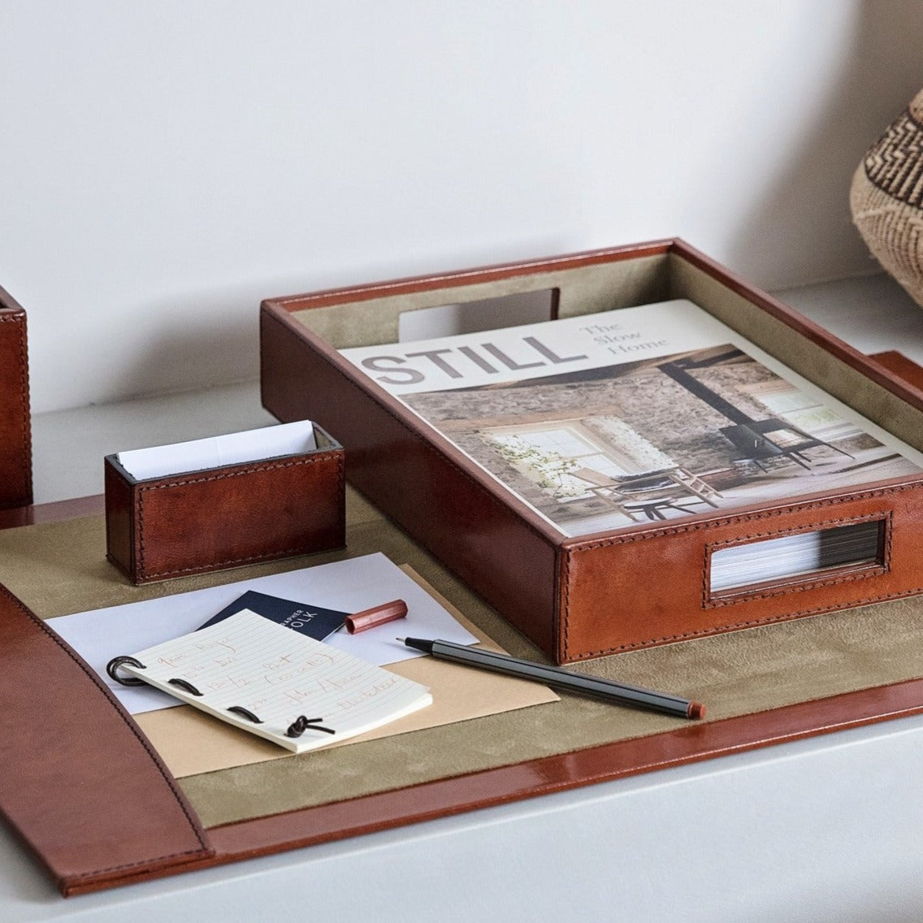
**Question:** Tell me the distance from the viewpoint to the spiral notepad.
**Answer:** Maybe 40 inches.

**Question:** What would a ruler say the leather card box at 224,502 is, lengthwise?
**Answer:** Around 4 inches, longest side.

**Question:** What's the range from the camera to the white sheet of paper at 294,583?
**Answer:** I'd estimate 44 inches.

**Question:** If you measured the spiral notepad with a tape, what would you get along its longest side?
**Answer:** close to 5 inches

